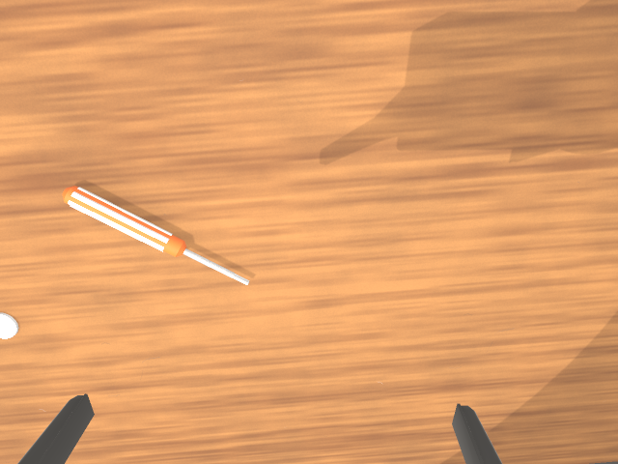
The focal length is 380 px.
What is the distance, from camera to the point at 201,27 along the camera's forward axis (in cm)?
17.7

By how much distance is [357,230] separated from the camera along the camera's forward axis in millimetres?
217

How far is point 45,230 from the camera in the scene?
0.691ft

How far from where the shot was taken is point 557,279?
23.4 cm

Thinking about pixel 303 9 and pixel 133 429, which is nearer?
pixel 303 9

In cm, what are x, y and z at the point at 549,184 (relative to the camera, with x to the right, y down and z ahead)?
(13.5, -2.7, 21.1)

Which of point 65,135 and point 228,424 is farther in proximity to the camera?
point 228,424

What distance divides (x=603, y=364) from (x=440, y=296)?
134mm

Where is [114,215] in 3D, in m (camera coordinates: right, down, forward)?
(-0.102, -0.009, 0.198)

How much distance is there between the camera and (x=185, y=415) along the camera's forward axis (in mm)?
264

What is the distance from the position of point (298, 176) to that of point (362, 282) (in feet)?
0.25

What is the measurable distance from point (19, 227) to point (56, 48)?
3.90 inches

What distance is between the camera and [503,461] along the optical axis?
0.29m

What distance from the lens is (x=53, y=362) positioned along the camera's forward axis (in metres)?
0.24

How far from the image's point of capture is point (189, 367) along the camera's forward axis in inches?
9.80

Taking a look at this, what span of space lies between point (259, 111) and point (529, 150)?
0.15 meters

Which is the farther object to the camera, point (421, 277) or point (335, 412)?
point (335, 412)
